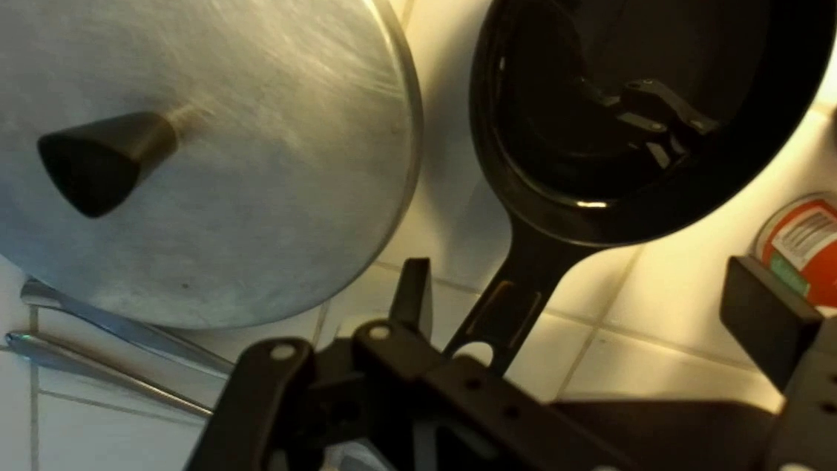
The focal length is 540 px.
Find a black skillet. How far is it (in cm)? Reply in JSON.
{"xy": [657, 39], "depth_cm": 16.7}
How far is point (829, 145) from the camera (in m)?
0.197
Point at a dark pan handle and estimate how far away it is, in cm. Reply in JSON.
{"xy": [542, 255], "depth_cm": 15.9}
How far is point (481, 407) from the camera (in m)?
0.085
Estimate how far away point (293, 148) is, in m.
0.165
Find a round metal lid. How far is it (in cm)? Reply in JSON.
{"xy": [222, 33], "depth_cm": 14.9}
